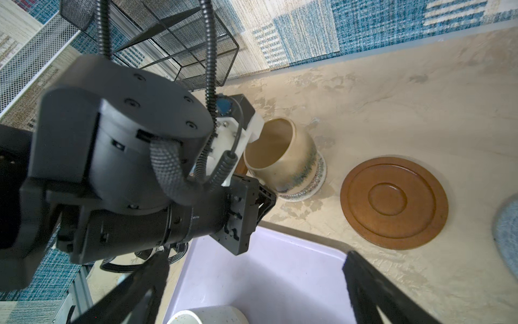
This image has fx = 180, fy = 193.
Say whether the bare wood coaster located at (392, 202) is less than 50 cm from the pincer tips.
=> yes
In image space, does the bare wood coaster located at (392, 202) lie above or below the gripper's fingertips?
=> above
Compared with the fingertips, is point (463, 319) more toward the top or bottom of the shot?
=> bottom
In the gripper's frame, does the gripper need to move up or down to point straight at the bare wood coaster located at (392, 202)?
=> down
